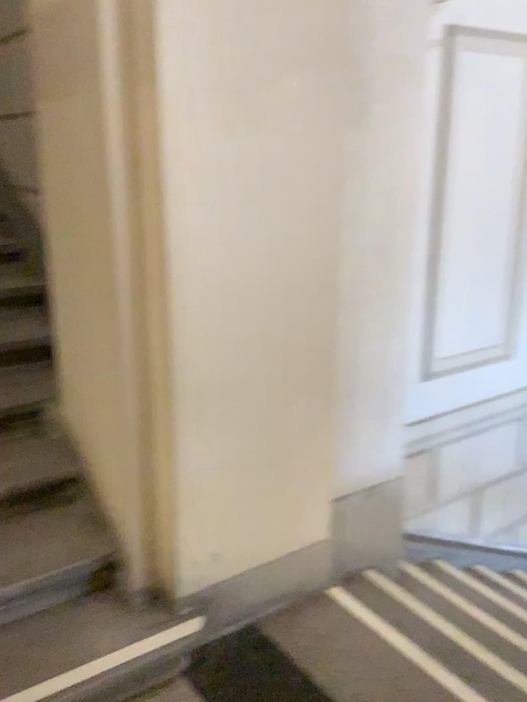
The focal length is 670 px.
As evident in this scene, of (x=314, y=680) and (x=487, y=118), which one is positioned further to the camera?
(x=487, y=118)

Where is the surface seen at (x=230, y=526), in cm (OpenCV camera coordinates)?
(-10, 52, 201)

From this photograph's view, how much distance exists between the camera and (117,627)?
190 centimetres

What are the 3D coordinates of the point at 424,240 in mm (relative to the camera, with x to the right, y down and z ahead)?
(678, -462, 2820)

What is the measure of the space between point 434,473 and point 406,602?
3.03 ft

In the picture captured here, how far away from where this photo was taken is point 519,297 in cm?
332

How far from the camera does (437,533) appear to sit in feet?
11.2

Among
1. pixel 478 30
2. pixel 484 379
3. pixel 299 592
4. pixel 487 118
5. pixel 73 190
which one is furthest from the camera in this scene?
pixel 484 379

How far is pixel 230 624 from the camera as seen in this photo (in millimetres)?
2089

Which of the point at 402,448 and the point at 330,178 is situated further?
the point at 402,448

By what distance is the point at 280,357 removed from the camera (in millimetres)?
1960

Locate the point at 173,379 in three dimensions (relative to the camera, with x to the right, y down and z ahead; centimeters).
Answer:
(-24, 7, 177)

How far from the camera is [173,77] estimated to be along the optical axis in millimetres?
1567

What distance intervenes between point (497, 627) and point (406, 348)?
108cm

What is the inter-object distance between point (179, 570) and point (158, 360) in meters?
0.64

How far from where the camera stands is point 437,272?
2937mm

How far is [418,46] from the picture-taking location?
220 cm

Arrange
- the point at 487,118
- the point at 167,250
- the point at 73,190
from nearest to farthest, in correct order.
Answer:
the point at 167,250 → the point at 73,190 → the point at 487,118

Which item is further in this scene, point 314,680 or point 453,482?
point 453,482

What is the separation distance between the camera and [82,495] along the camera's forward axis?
224 cm

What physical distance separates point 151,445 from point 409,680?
96 cm

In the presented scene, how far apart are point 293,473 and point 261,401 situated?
0.29m

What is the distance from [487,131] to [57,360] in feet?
6.75
